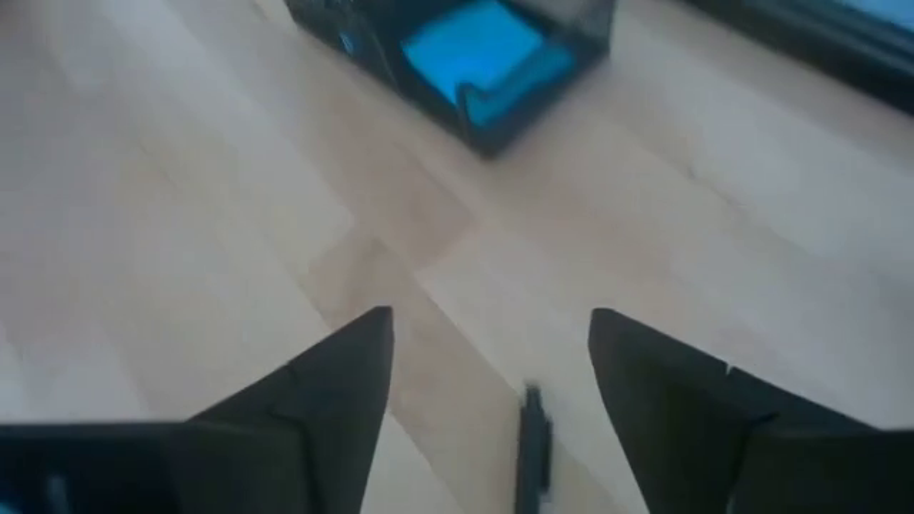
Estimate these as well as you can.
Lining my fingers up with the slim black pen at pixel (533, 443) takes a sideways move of 2.1 centimetres right.
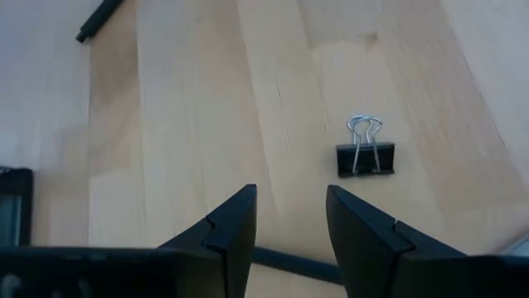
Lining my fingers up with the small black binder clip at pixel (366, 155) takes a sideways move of 5.1 centimetres right.
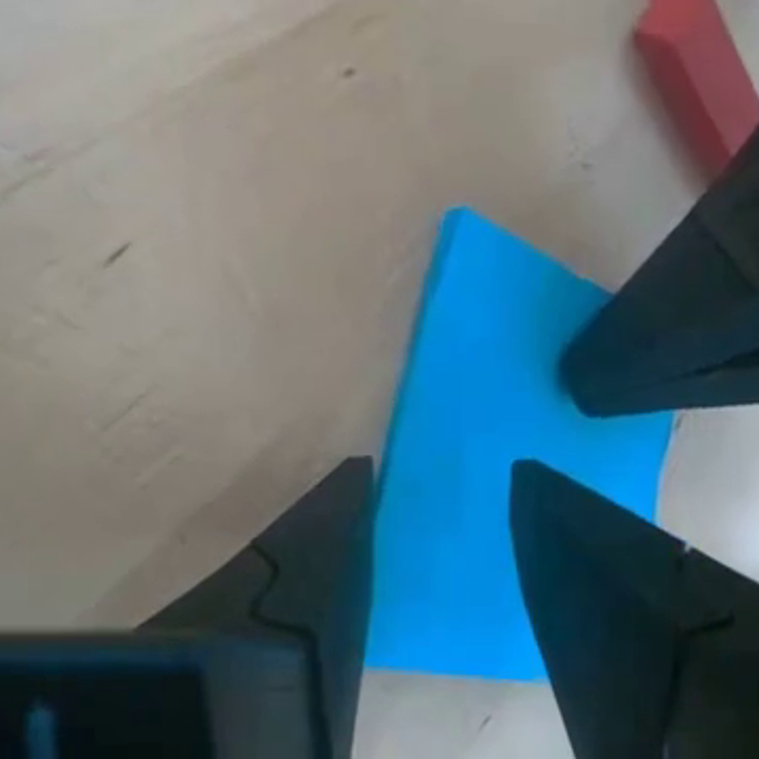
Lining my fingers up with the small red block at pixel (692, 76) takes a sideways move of 5.7 centimetres right.
